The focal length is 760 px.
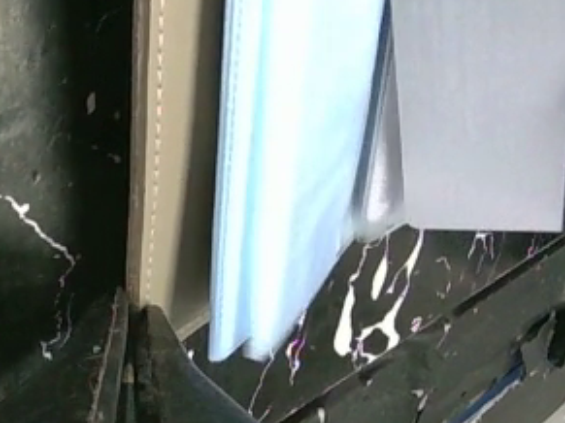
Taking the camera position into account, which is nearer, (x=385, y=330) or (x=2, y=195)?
(x=2, y=195)

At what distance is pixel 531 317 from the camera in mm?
382

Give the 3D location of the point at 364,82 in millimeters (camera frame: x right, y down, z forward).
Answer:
(16, -27, 164)

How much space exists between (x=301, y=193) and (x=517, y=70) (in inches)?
2.35

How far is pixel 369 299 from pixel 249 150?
0.423 ft

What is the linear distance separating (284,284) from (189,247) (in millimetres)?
20

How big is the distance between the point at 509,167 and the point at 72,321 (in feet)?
0.34

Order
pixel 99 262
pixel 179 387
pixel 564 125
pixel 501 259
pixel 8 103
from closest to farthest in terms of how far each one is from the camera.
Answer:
pixel 179 387, pixel 8 103, pixel 99 262, pixel 564 125, pixel 501 259

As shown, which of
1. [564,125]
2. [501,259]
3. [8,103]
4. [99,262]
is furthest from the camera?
[501,259]

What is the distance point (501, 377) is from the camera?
37.9cm

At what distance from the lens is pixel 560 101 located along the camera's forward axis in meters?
0.17

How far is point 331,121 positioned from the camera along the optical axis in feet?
0.49

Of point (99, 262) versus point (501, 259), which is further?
point (501, 259)

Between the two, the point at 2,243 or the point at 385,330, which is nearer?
the point at 2,243

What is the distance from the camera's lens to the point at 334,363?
0.800 ft

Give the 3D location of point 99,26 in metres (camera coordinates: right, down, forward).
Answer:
(-0.031, -0.032, 0.129)

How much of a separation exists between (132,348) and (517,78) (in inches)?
4.00

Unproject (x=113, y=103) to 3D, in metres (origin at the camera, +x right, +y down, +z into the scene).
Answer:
(-0.031, -0.020, 0.137)

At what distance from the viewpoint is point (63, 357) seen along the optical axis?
10.5 cm

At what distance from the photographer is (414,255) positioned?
25.7 centimetres

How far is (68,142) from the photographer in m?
0.13

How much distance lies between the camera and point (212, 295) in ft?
0.44
